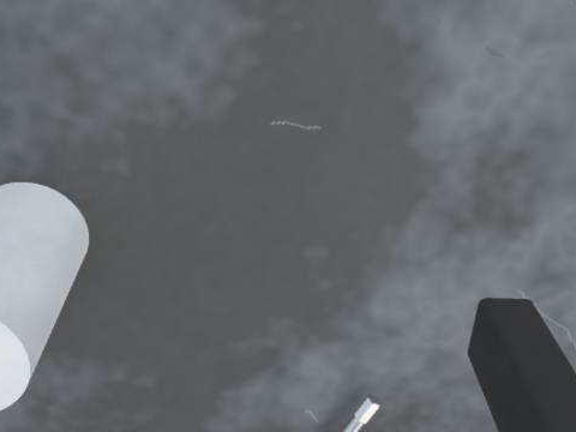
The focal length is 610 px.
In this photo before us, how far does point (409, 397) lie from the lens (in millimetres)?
236

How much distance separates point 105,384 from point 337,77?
0.463 ft

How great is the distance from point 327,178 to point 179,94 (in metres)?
0.05

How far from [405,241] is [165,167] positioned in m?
0.08

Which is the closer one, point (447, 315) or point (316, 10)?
point (316, 10)

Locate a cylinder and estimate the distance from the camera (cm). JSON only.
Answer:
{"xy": [5, 292], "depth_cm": 14.2}

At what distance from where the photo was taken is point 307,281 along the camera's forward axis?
0.21 metres

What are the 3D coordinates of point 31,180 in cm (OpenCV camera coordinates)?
(-7.8, -1.1, 18.4)

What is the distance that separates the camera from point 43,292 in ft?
0.51

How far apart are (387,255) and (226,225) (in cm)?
5.5

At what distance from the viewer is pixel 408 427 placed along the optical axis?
24.5 centimetres

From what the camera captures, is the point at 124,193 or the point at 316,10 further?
the point at 124,193

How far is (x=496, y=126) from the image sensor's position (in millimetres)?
183

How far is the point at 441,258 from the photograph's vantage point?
0.675 ft

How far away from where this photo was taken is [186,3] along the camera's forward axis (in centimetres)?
16.1

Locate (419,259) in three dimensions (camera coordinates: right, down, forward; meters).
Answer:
(0.044, 0.015, 0.205)

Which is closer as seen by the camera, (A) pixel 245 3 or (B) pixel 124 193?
(A) pixel 245 3

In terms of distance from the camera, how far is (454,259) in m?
0.21
